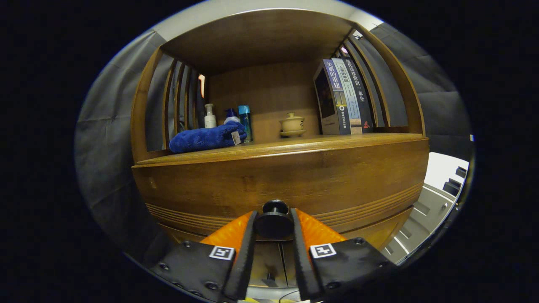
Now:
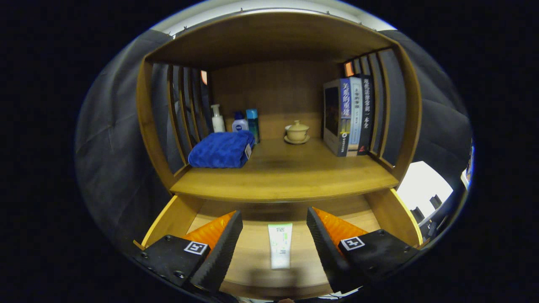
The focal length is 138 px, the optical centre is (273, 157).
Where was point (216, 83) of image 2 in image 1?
[212, 87]
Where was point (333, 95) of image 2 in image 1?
[322, 80]
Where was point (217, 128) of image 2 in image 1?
[208, 126]
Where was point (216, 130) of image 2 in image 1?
[207, 127]
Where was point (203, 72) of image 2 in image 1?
[201, 76]
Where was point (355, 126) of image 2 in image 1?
[350, 98]
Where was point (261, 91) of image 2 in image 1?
[254, 91]
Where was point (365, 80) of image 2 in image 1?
[347, 60]
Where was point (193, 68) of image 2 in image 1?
[193, 69]
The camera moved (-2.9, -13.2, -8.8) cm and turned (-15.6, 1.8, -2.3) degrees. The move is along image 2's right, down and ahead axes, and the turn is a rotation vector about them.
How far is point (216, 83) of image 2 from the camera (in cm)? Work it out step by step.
In image 1: (212, 87)
Lens distortion: too large to triangulate
Estimated depth ≈ 45.6 cm
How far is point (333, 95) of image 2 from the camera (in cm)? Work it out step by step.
In image 1: (322, 80)
Lens distortion: too large to triangulate
Estimated depth ≈ 34.7 cm
